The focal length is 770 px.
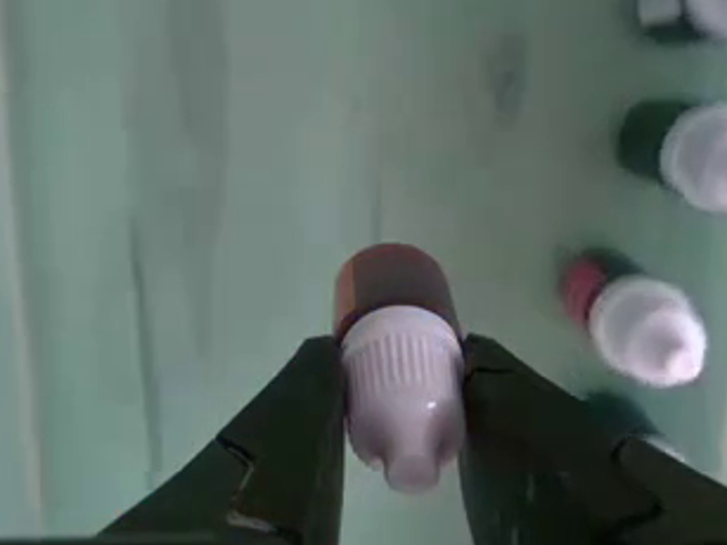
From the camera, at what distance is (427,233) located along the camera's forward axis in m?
0.174

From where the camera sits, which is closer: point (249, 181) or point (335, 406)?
point (335, 406)

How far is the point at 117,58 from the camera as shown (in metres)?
0.164

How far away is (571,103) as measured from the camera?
0.168 metres

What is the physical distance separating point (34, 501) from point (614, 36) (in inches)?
6.88

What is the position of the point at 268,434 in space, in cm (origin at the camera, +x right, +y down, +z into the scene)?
(-0.9, 1.6, 7.5)

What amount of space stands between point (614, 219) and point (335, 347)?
0.317 ft

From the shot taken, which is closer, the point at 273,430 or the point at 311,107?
the point at 273,430

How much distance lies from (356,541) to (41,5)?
14.5cm

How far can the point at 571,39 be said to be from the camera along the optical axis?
0.540 feet

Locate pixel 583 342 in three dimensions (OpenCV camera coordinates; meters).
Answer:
(0.051, 0.016, 0.181)

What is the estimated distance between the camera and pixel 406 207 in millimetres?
173

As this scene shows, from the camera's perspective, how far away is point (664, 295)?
141 mm

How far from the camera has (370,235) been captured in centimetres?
17.5

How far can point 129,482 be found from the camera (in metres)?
0.189

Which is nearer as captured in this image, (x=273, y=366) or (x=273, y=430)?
(x=273, y=430)

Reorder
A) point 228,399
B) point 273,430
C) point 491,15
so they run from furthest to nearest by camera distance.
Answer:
1. point 228,399
2. point 491,15
3. point 273,430

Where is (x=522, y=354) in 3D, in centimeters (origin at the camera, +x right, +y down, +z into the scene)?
(3.7, 1.9, 18.2)

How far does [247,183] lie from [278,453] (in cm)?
10.8

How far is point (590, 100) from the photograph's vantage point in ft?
0.550

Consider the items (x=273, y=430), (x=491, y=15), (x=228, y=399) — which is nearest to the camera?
(x=273, y=430)

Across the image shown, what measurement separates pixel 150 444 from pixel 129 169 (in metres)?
0.067

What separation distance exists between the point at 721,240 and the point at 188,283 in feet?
0.399
